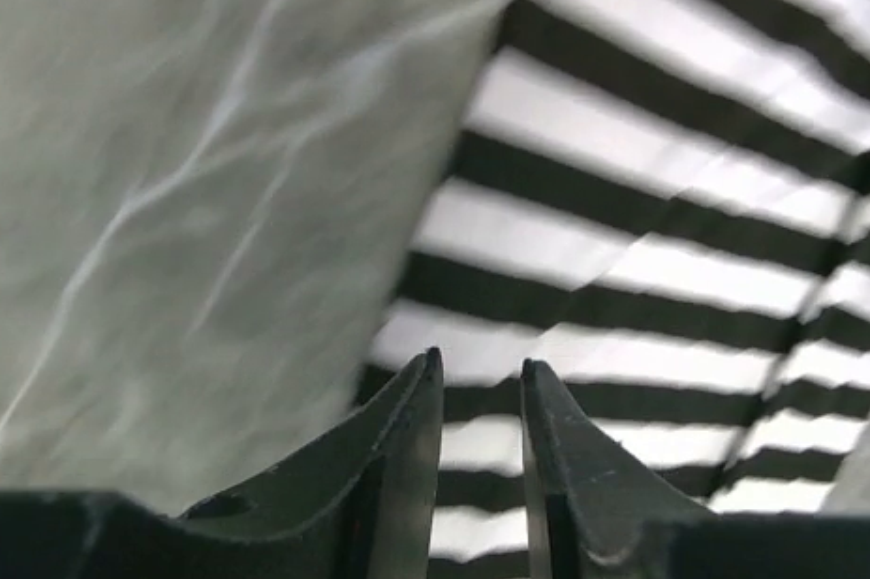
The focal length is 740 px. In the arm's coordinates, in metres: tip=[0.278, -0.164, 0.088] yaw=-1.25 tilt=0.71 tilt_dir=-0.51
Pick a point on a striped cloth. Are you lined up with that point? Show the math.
Striped cloth: pixel (731, 172)
Going straight down, the gripper lands at: (349, 254)
Error right in the picture ≈ 0.142 m
Error up in the picture ≈ 0.006 m
Picture right, in the arm's axes = (cos(yaw), sin(yaw)) = (cos(-1.25), sin(-1.25)) = (0.315, -0.949)
Picture up, in the arm's axes = (-sin(yaw), cos(yaw)) = (0.949, 0.315)
Move = error right × picture right + error up × picture up = 0.142 × (0.315, -0.949) + 0.006 × (0.949, 0.315) = (0.050, -0.133) m
Goal = tip + move = (0.278, -0.164) + (0.050, -0.133) = (0.328, -0.297) m
Distance to move = √(0.050² + (-0.133)²) = 0.142 m
Lined up (within 0.02 m)? 0.142 ≥ 0.02, so no
